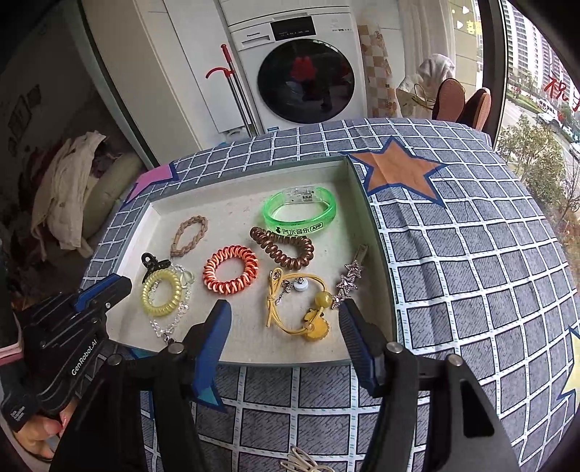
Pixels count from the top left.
Determine the additional camera distance of the shallow white tray near [181, 214] over the star hair clip near [349, 279]. Measure in inches. 4.8 inches
What's the range from the camera to pixel [224, 297]? Measure in inches. 7.8 inches
Which is further off, the grey checked cloth near [471, 254] or pixel [173, 174]? Pixel [173, 174]
